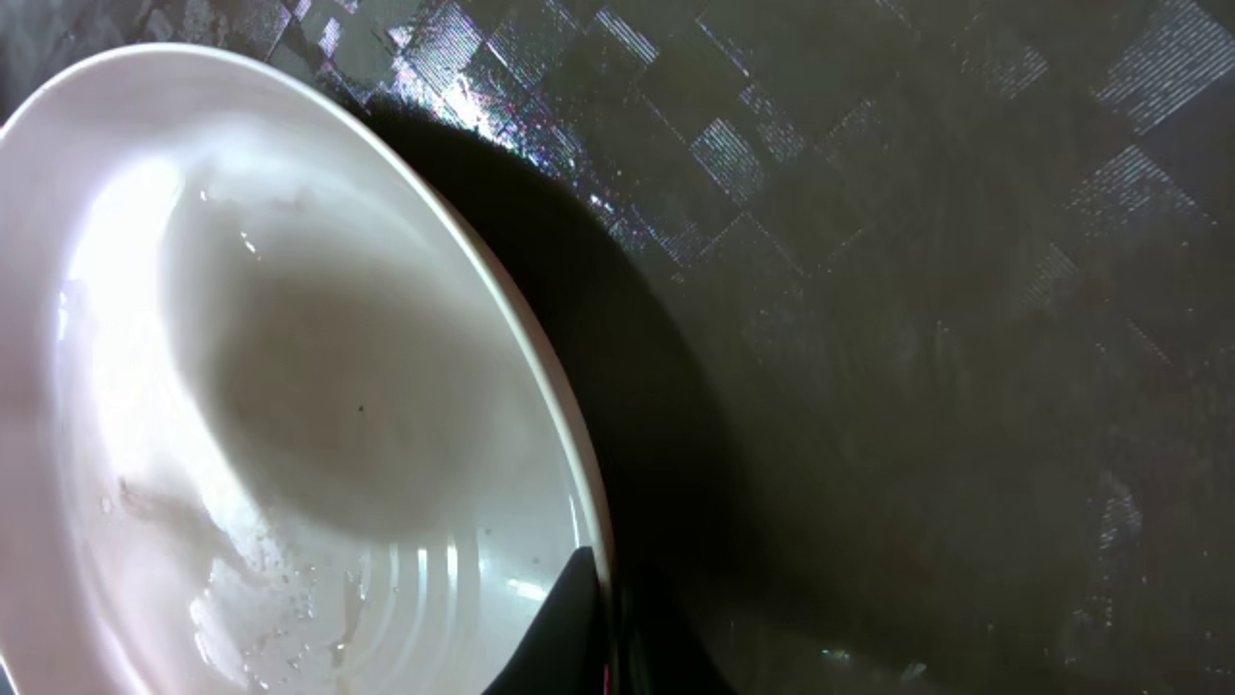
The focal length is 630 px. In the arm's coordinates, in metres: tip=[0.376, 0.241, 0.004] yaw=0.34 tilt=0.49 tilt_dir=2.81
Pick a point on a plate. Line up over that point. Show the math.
Plate: pixel (301, 495)
Spot straight below the gripper: (632, 549)
Gap right in the picture ≈ -0.077 m
Gap up in the picture ≈ -0.004 m
Picture right, in the arm's axes = (cos(yaw), sin(yaw)) = (cos(0.34), sin(0.34)) = (0.943, 0.333)
Picture up, in the arm's axes = (-sin(yaw), cos(yaw)) = (-0.333, 0.943)
Move = gap right · picture right + gap up · picture up = -0.077 · (0.943, 0.333) + (-0.004) · (-0.333, 0.943) = (-0.071, -0.029) m
New position = tip + move = (0.376, 0.241) + (-0.071, -0.029) = (0.305, 0.212) m
Distance to move = √((-0.071)² + (-0.029)²) = 0.077 m
Lined up already (within 0.02 m)? 0.077 ≥ 0.02, so no
